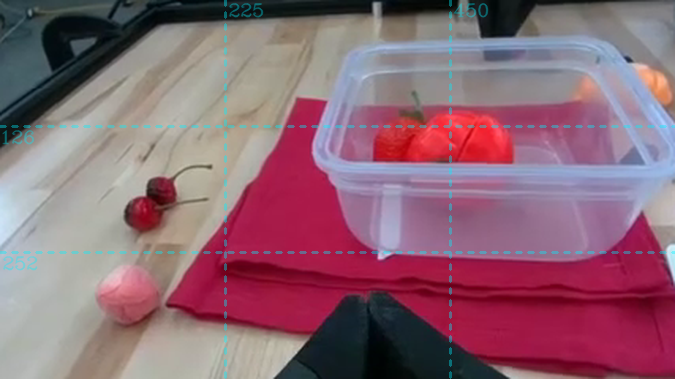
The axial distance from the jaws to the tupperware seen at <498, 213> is 14.5 cm.
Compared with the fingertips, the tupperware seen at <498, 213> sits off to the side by 8.1 cm right.
